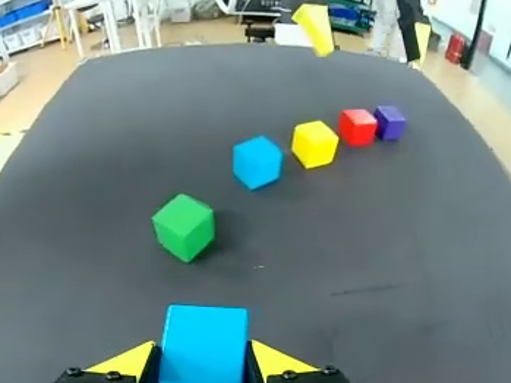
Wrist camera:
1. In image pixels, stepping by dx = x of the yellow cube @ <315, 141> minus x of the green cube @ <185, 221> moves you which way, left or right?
right
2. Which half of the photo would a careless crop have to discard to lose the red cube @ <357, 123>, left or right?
right
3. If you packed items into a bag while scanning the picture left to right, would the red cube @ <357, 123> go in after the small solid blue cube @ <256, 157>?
yes
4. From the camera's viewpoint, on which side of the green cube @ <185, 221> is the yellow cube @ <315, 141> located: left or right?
right
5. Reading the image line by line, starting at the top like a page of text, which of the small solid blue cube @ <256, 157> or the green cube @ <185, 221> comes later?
the green cube
